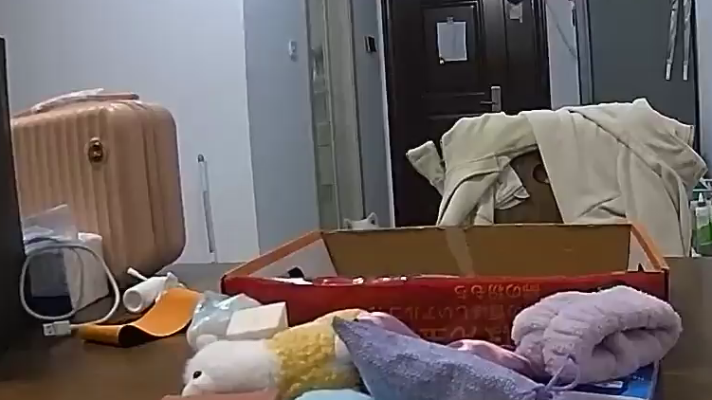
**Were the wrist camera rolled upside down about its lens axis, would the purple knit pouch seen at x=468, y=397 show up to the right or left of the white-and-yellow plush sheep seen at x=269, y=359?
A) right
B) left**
B

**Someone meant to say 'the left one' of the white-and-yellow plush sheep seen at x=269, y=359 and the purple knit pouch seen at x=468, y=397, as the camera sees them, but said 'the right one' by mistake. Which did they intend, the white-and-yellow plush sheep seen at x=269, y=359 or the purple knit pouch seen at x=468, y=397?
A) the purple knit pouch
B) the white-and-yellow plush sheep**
B

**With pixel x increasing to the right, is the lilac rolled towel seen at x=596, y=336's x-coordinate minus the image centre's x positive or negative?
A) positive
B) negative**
A

